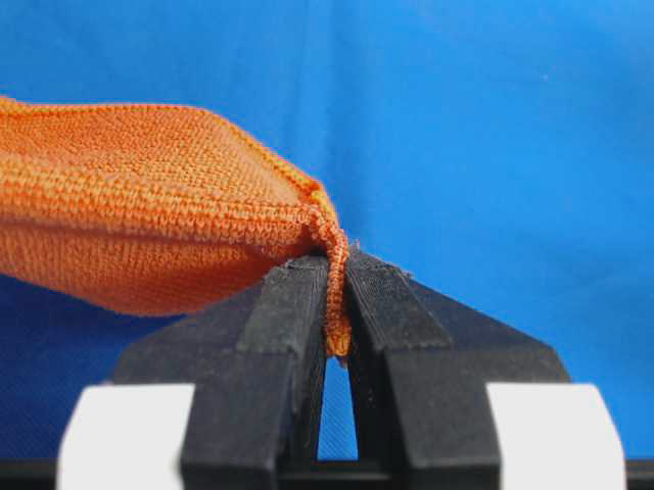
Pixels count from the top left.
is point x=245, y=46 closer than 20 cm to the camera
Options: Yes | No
No
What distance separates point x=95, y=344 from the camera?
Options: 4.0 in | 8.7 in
8.7 in
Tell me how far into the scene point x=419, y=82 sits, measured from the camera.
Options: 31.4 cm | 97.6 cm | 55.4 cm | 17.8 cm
31.4 cm
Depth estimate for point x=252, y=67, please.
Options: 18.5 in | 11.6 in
11.6 in
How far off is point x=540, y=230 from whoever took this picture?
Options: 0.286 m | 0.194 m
0.286 m
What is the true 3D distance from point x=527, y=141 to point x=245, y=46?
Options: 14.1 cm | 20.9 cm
14.1 cm
